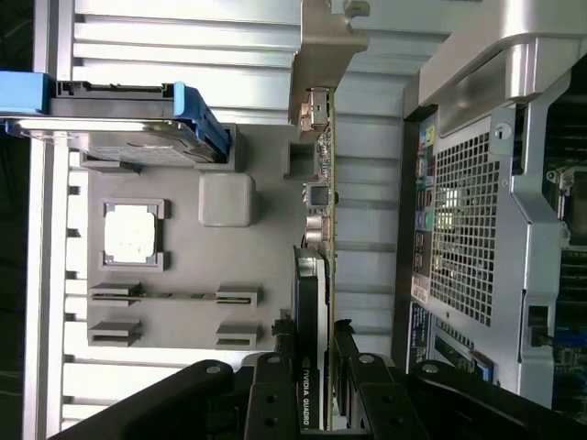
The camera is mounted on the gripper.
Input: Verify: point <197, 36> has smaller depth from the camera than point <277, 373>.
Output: no
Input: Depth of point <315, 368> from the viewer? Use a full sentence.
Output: The distance from the camera to point <315, 368> comes out to 13.9 cm.
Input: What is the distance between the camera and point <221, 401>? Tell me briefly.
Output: Point <221, 401> has a depth from the camera of 9.6 cm.
